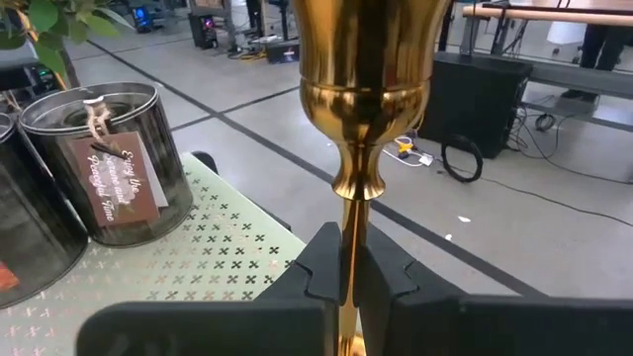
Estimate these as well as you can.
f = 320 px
larger camera distance the spot at (431, 160) or the spot at (380, 245) = the spot at (431, 160)
the spot at (255, 73) depth from viewpoint = 366 cm
the spot at (251, 325) range from camera = 4 cm
the spot at (448, 24) distance from viewpoint = 230 cm
which farther the cup seen at (365, 49) vs the spot at (293, 97) = the spot at (293, 97)
the spot at (195, 43) camera range = 488 cm
real distance the spot at (293, 97) to the cup seen at (365, 49) = 304 cm
